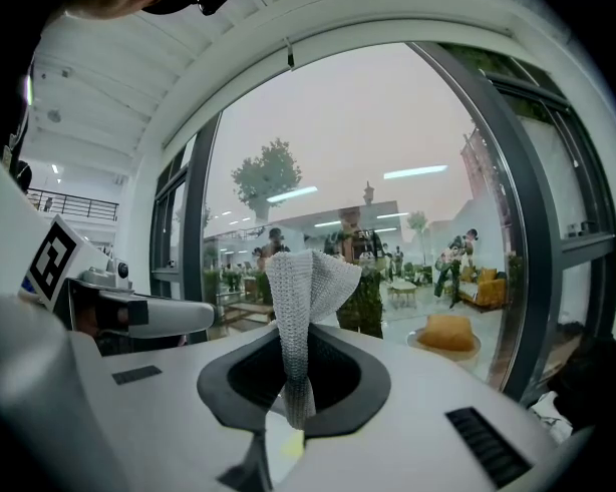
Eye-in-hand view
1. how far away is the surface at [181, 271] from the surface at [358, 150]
1259 millimetres
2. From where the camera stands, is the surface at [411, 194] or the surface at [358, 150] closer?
the surface at [411, 194]
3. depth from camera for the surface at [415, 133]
599 millimetres
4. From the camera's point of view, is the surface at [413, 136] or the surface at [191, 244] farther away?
the surface at [191, 244]
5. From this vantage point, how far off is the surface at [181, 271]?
751 millimetres
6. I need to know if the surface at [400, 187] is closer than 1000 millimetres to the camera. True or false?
true
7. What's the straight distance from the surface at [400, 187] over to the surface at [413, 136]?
316 millimetres
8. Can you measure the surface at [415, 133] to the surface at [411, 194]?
361 millimetres
